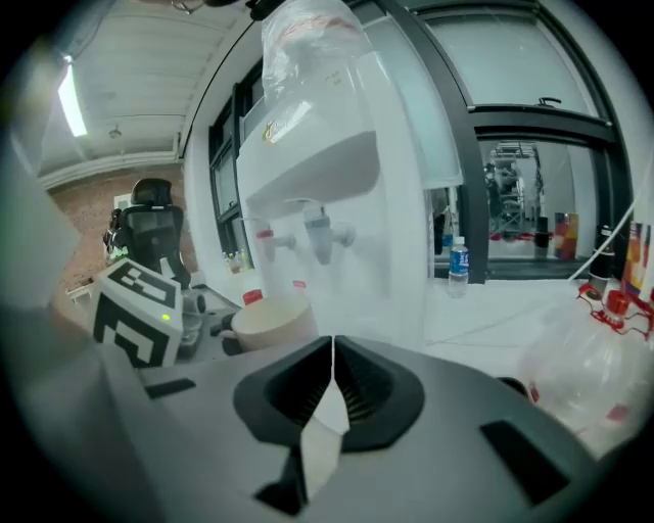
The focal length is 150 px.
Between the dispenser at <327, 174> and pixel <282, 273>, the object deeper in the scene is pixel <282, 273>.
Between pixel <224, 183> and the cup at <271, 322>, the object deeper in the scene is pixel <224, 183>.
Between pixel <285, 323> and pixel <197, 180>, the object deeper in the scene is pixel <197, 180>.
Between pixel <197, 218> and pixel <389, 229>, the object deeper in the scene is pixel <197, 218>.
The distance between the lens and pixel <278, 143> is 15.6 centimeters.
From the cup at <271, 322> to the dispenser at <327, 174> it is 16.2 centimeters.
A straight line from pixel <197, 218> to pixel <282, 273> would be 224.5 centimeters long.
